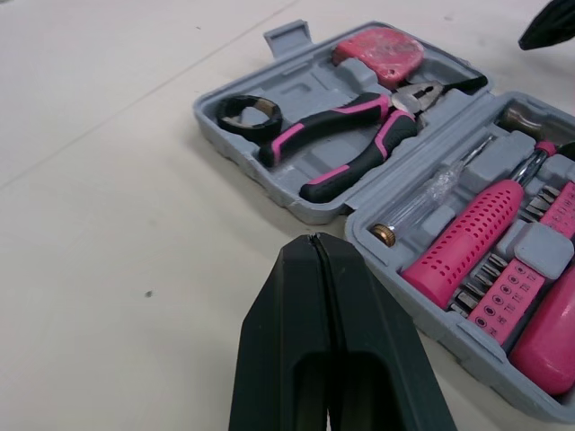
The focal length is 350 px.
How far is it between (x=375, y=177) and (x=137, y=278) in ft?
0.45

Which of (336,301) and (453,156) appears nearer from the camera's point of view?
(336,301)

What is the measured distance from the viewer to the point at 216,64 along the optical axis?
0.30 m

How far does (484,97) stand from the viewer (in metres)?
0.26

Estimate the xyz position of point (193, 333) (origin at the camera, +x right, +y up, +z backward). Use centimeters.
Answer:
(-4.4, -5.3, -16.2)

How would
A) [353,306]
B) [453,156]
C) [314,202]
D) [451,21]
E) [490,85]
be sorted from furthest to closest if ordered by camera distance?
[451,21] → [490,85] → [453,156] → [314,202] → [353,306]

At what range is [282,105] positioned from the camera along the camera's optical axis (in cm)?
24.2

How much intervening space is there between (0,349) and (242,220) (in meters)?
0.12

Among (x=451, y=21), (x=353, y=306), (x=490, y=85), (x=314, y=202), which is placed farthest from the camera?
(x=451, y=21)

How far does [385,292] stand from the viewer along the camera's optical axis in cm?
6.9

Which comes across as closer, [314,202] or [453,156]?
[314,202]

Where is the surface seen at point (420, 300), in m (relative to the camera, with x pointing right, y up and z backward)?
(0.056, -0.036, -0.152)

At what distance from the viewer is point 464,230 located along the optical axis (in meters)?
0.18

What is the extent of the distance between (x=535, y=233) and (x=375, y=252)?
0.280ft

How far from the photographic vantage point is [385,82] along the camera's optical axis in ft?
0.87

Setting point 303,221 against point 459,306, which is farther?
point 303,221

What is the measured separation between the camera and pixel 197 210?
20.4 cm

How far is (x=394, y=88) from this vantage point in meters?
0.27

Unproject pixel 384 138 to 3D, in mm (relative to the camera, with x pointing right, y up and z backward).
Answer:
(58, 48, -219)

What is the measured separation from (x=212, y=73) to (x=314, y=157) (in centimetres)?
14.0

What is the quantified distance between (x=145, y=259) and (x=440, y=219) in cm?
15.7

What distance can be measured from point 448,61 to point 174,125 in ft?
0.72

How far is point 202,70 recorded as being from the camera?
0.970 ft
